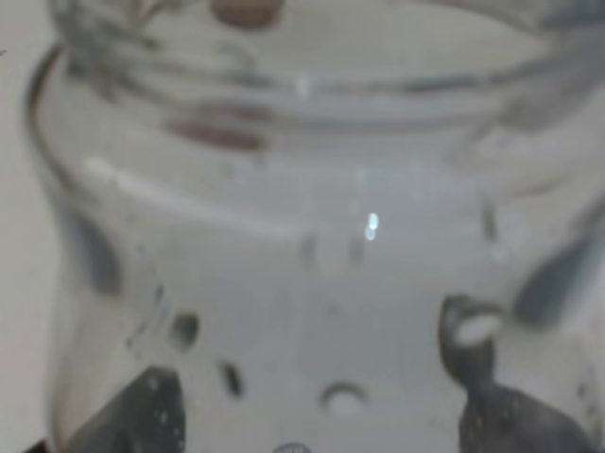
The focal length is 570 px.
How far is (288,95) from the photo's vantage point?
0.290m

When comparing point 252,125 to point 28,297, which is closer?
point 28,297

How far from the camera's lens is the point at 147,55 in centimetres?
30.0

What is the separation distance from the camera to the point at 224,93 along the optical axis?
11.40 inches

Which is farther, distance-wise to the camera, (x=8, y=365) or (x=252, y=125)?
(x=252, y=125)

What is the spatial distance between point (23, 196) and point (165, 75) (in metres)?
0.100

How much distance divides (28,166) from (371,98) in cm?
16.2

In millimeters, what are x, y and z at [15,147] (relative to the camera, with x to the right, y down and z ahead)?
(-124, -34, 249)

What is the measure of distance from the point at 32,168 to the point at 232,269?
97mm

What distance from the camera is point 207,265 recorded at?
0.222 m

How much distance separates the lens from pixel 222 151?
270 mm

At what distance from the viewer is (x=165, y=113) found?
28.0 centimetres

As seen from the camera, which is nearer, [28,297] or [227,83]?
[28,297]

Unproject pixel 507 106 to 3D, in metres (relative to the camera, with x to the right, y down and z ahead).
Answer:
(0.106, -0.064, 0.304)

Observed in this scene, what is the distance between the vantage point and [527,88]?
1.024 feet

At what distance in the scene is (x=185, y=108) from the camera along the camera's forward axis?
282 mm
